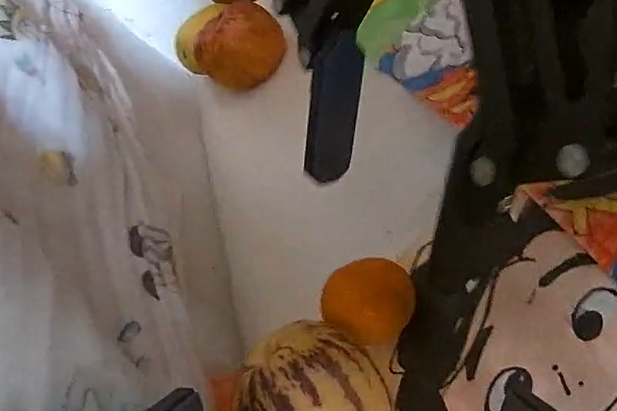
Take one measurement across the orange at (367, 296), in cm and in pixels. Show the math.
True size ≈ 3.0 cm
Edge pixels: (333, 273), (407, 324)
Apparent size = √((407 − 333)² + (324 − 273)²) = 90 px
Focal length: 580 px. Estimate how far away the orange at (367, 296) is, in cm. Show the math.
Distance = focal length × true size ÷ apparent size = 580 × 3.0 ÷ 90 = 19.3 cm
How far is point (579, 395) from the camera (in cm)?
14.6
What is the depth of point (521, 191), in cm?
19.3
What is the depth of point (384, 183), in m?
0.247
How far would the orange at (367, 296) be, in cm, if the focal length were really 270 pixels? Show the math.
Distance = focal length × true size ÷ apparent size = 270 × 3.0 ÷ 90 = 9.0 cm
